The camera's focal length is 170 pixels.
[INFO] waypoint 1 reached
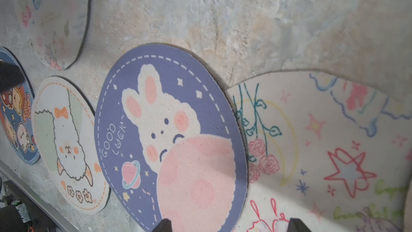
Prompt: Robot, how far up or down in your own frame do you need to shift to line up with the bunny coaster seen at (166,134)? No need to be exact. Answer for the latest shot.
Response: 12 millimetres up

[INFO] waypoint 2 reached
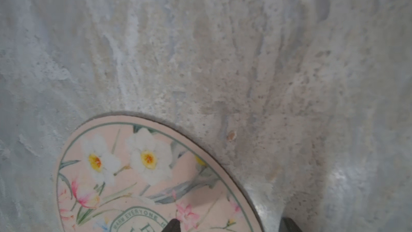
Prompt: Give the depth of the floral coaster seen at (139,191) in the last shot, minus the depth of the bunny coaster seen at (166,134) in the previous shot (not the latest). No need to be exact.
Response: -33 millimetres

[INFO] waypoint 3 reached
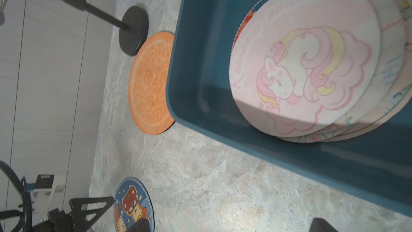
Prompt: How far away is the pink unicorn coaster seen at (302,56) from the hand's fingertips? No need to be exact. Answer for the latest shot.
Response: 201 millimetres

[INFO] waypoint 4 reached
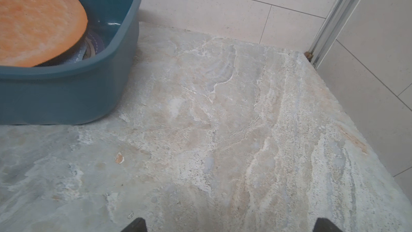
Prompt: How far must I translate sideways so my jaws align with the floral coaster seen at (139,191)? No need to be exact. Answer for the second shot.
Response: 64 millimetres to the left

